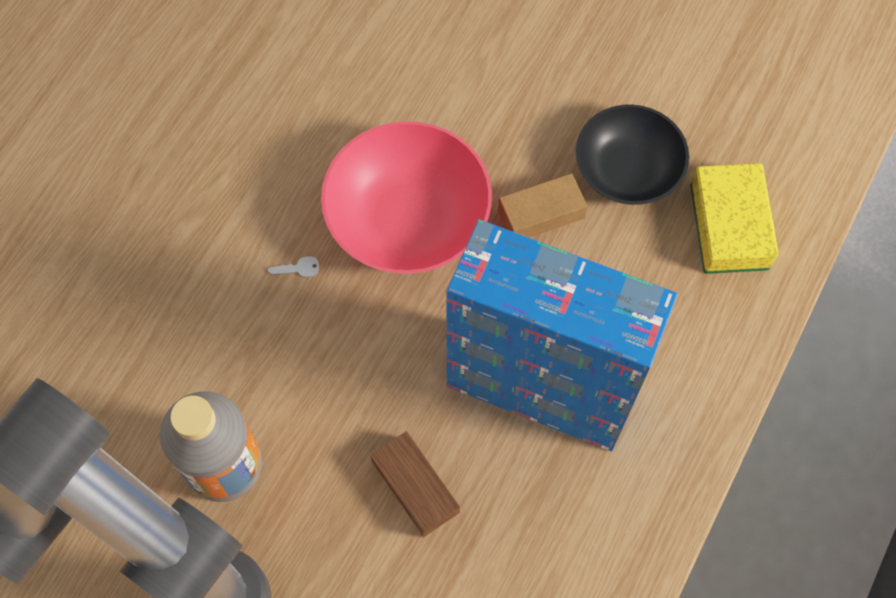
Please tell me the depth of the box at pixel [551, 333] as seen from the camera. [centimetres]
85.2
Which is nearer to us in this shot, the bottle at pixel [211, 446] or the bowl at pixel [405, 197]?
bottle
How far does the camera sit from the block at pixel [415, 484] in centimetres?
99.9
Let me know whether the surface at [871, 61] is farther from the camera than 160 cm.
No
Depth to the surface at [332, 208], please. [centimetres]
108.4
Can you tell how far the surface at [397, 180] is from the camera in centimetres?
112.4
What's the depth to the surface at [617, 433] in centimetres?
98.4
